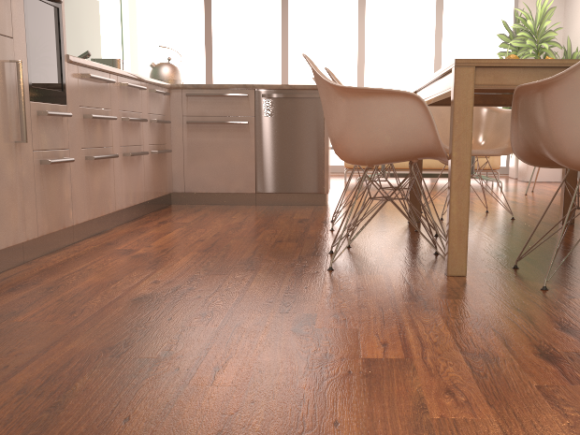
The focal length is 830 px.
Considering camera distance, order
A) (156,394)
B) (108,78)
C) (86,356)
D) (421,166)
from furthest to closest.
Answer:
(421,166)
(108,78)
(86,356)
(156,394)

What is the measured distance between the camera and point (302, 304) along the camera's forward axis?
263 cm

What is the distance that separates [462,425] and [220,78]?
33.5ft

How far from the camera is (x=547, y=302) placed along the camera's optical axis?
8.73ft

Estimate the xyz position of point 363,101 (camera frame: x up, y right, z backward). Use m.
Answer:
(0.44, 0.28, -3.23)

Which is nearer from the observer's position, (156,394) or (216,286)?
(156,394)

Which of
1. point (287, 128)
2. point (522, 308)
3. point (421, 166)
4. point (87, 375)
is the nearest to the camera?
point (87, 375)

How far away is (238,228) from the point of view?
188 inches

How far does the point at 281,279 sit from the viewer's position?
10.2 ft

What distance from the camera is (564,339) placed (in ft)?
7.12

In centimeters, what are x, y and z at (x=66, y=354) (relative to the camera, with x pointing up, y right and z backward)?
(-34, -55, -203)

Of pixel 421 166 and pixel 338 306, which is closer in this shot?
pixel 338 306

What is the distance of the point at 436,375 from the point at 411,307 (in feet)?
2.49

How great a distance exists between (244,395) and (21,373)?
1.77ft

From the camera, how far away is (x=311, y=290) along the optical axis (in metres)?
2.88

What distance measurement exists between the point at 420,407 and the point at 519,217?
410 centimetres

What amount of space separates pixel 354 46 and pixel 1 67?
8.39 metres

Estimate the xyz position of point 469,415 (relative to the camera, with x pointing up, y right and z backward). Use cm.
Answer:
(-38, 35, -156)

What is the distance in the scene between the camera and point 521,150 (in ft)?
10.7

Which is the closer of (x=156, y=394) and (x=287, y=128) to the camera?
(x=156, y=394)

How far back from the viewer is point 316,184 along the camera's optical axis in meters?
6.33

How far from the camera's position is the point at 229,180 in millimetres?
6372

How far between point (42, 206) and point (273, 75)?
7952 millimetres
